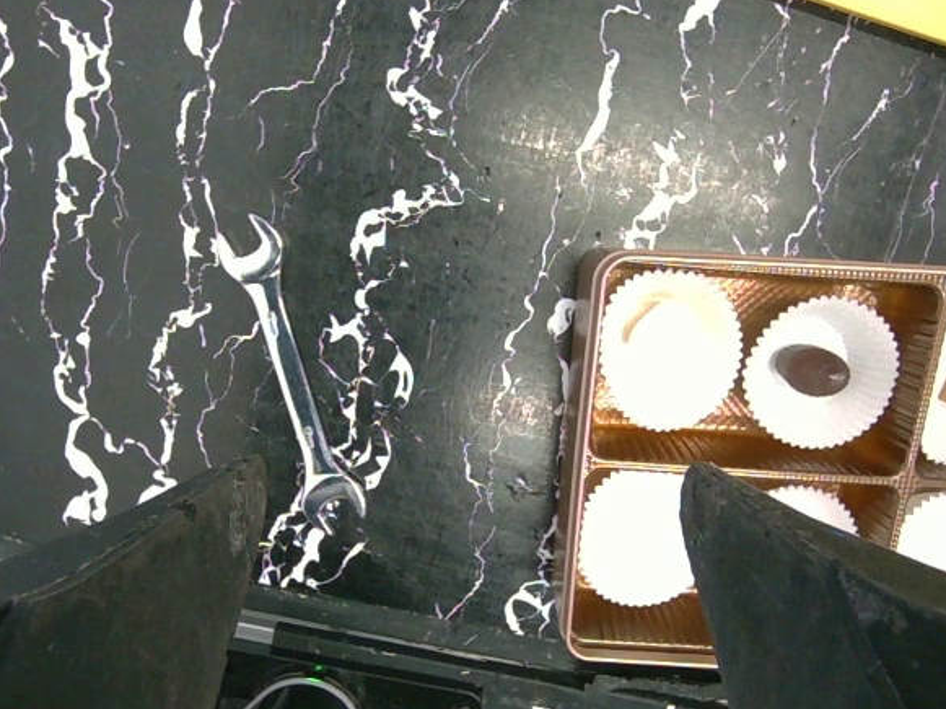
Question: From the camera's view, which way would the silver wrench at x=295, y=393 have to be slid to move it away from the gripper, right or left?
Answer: Left.

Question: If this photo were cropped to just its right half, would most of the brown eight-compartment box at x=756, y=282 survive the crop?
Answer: Yes.

